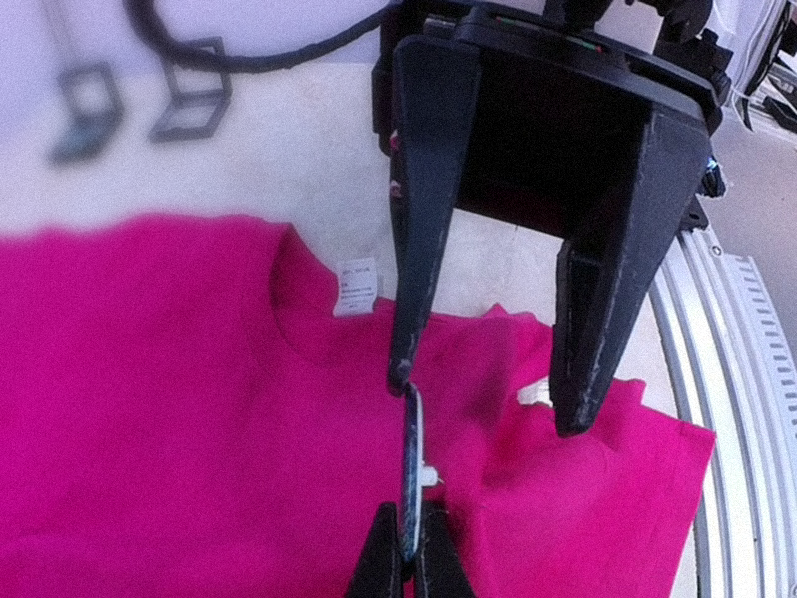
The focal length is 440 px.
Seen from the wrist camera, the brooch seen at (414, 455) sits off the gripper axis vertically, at 0.7 inches up.
